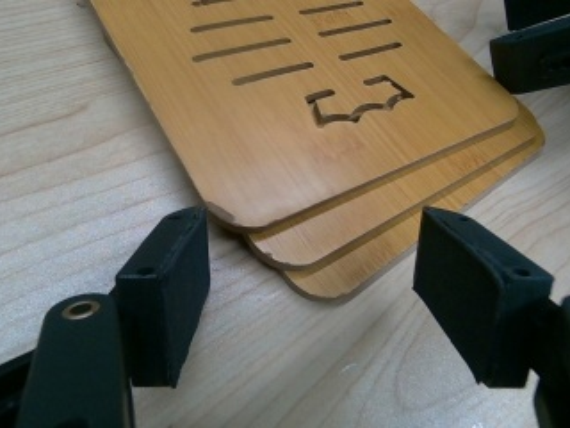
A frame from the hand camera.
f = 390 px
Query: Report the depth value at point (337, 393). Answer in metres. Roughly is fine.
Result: approximately 0.10 metres
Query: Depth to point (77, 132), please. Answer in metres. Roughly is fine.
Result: approximately 0.12 metres
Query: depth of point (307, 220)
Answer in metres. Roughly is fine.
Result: approximately 0.12 metres
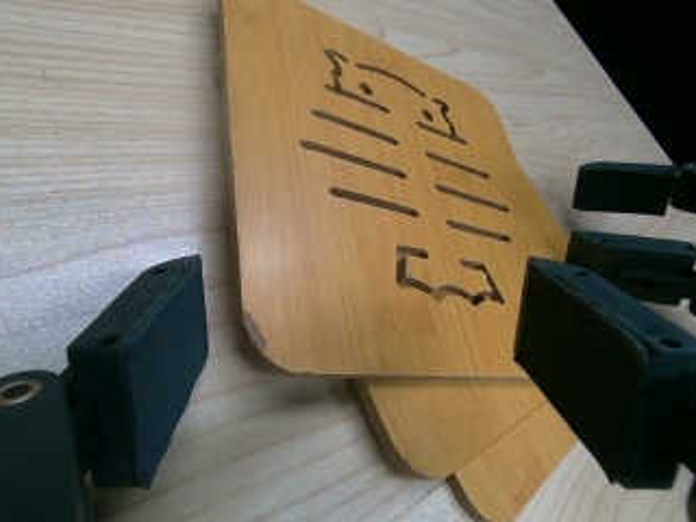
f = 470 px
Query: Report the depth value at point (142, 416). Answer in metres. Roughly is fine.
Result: approximately 0.06 metres
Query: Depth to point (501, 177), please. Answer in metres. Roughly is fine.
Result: approximately 0.21 metres
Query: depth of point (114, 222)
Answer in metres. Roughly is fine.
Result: approximately 0.10 metres
